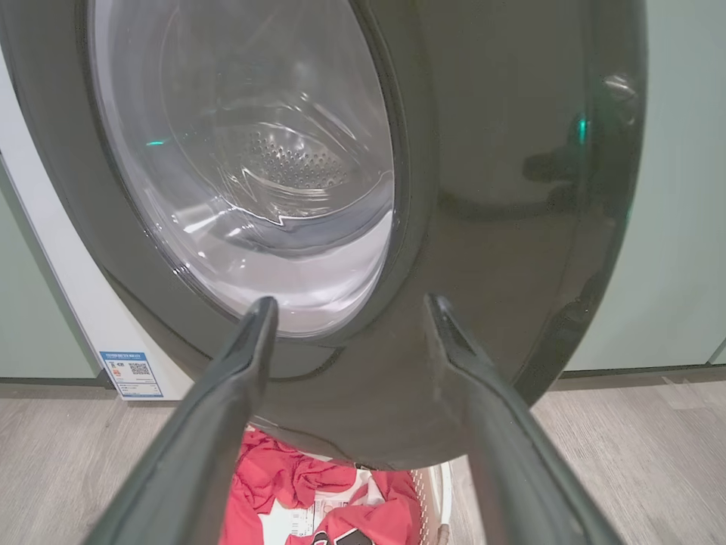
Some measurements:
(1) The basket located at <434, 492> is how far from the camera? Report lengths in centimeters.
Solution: Along the camera's viewing axis, the basket located at <434, 492> is 41.5 cm out.
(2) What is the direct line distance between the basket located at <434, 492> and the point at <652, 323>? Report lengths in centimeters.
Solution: Measured in 3D, the distance from the basket located at <434, 492> to the point at <652, 323> is 46.9 cm.
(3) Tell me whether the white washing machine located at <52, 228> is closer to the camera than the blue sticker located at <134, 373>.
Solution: Yep
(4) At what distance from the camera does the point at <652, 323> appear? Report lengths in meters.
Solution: The point at <652, 323> lies at roughly 0.606 m from the camera.
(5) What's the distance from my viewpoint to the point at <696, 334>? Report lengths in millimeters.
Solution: The point at <696, 334> sits 637 mm from the camera.
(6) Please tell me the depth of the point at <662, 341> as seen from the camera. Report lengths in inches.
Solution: The distance between the lens and the point at <662, 341> is 25.1 in.
